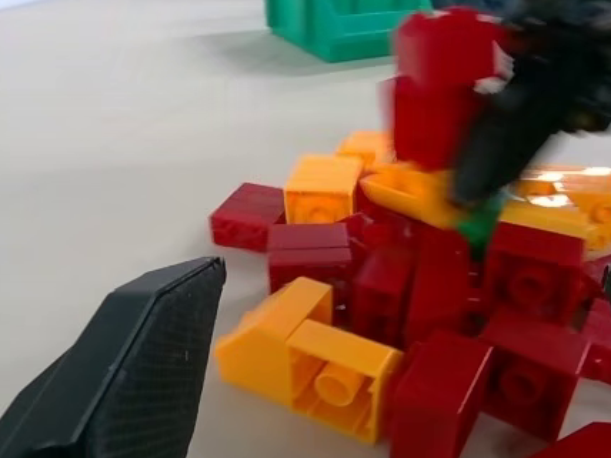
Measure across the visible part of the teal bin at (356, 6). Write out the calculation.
True size ≈ 18.0 cm
Opposite edges: (266, 9), (430, 4)
Size in pixels = √((430 - 266)² + (9 - 4)²) = 164 px
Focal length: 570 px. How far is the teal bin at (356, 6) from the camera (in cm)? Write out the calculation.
Depth = focal length · true size / size in pixels = 570 · 18.0 / 164 = 62.6 cm
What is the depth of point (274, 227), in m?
0.231
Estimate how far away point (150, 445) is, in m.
0.070
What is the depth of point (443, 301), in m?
0.194
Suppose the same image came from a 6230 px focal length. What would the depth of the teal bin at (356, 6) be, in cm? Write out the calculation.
Depth = focal length · true size / size in pixels = 6230 · 18.0 / 164 = 683.8 cm
